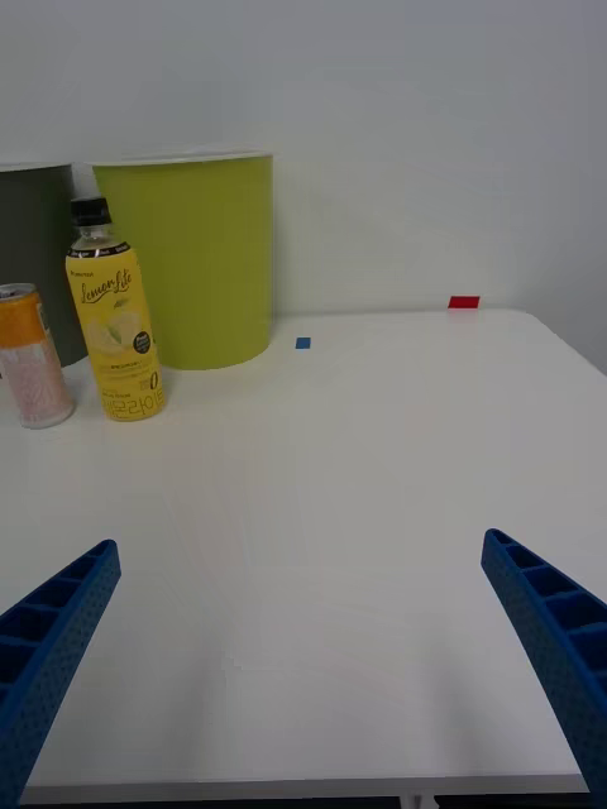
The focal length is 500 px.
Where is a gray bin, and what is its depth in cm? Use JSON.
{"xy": [34, 253], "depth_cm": 54.3}
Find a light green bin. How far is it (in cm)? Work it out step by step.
Pixel: (192, 257)
Endpoints: (172, 158), (188, 370)
Span in the image = √((188 - 172)² + (370 - 158)²) = 213 px
Real span ≈ 23.4 cm
Distance from the camera = focal length × real span / span in the image = 500 × 23.4 / 213 = 54.9 cm
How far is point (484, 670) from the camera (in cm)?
25.8
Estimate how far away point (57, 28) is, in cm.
56.5
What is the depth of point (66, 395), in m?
0.503
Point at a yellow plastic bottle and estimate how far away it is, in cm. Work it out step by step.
Pixel: (115, 315)
Endpoints: (85, 200), (139, 418)
Span in the image = √((139 - 85)² + (418 - 200)²) = 225 px
Real span ≈ 20.4 cm
Distance from the camera = focal length × real span / span in the image = 500 × 20.4 / 225 = 45.3 cm
